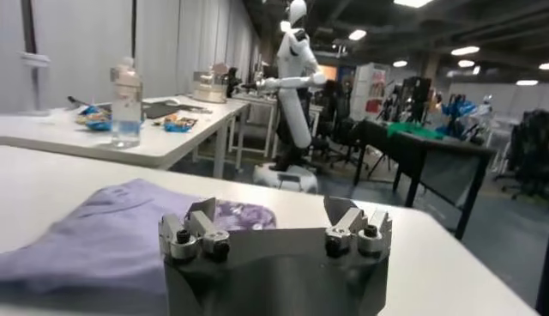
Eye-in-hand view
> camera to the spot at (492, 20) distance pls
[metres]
The spot at (492, 20) lies at roughly 5.827 m from the camera.
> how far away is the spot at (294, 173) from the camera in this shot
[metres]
In this image, the depth of the spot at (294, 173) is roughly 2.492 m.
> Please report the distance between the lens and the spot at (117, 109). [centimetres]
The distance between the lens and the spot at (117, 109) is 70.6 cm.
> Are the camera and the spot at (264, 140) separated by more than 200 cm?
Yes
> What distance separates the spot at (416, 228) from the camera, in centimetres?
Relative to the camera, the spot at (416, 228) sits at a depth of 50.9 cm.
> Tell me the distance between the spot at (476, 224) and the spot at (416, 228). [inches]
The spot at (416, 228) lies at a distance from the spot at (476, 224) of about 110.5 in.
